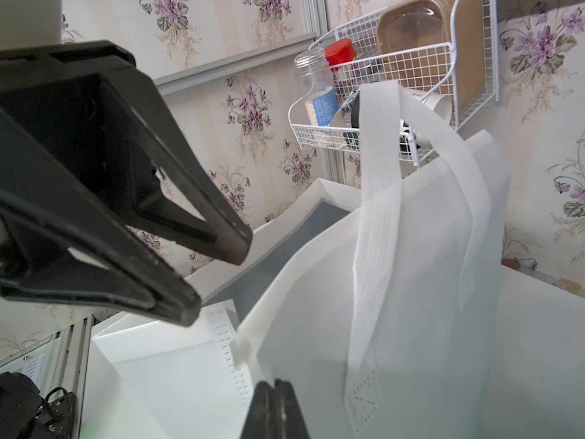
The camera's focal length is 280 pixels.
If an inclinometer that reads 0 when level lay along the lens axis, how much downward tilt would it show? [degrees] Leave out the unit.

27

